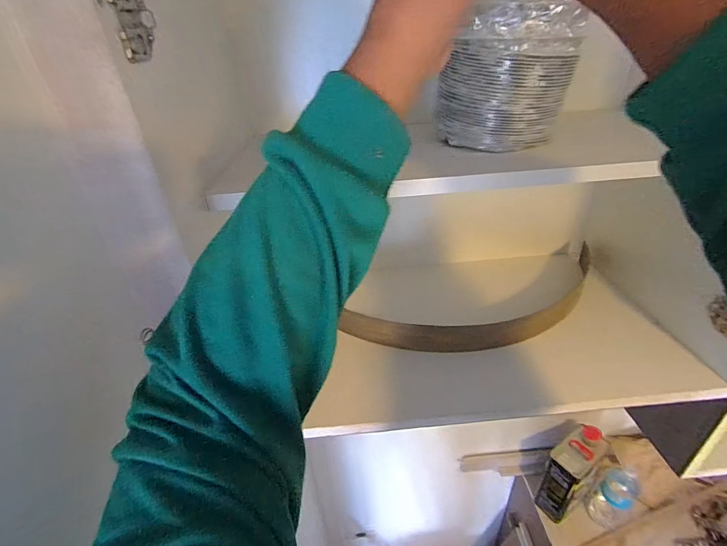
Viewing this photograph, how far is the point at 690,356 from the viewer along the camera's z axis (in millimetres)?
536

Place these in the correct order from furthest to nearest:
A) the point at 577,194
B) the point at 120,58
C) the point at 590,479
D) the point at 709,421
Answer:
the point at 590,479 > the point at 577,194 > the point at 709,421 > the point at 120,58

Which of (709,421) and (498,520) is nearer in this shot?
(709,421)

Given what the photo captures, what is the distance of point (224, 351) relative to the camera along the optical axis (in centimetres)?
20.5

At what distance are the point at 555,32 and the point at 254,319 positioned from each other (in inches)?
15.73

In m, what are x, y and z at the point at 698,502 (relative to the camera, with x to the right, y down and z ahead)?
(0.961, 0.657, 1.040)

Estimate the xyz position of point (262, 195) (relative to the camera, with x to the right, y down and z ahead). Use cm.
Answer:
(-5.9, -4.5, 21.1)

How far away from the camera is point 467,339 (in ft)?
1.78

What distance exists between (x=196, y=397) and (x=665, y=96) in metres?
0.30

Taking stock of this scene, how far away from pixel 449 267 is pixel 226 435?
0.65m

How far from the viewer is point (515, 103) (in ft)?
1.30

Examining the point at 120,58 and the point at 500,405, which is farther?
the point at 500,405

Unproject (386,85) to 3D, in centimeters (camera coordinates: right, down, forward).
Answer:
(1.3, -10.6, 20.4)

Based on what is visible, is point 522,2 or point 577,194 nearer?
point 522,2

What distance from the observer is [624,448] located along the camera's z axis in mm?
1136

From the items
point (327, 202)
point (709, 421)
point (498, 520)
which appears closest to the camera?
point (327, 202)

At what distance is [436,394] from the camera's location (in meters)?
0.54

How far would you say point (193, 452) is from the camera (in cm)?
18.9

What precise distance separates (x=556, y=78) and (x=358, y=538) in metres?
1.67

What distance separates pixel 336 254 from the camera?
0.713ft

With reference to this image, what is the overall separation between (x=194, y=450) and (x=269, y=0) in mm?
586

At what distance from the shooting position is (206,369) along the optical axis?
0.660ft

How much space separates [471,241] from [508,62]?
447mm
